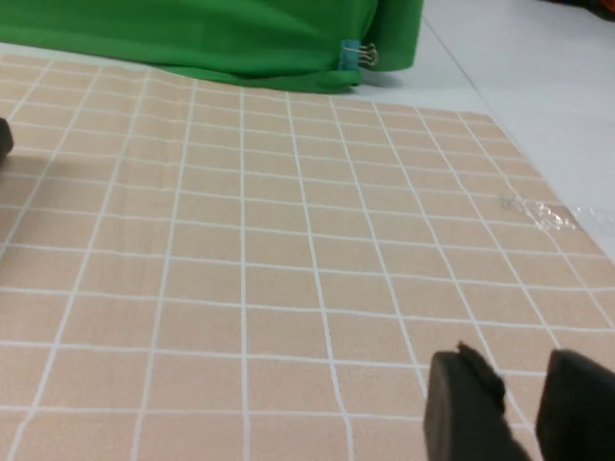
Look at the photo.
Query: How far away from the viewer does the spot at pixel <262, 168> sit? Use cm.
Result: 50.3 centimetres
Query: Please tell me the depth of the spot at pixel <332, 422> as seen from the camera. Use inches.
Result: 11.3 inches
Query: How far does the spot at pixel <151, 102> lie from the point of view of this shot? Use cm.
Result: 58.6 centimetres
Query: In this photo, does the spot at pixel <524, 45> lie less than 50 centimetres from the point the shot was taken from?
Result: no
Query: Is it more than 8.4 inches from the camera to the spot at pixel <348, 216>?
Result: yes
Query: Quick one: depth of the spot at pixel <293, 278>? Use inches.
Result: 15.0 inches
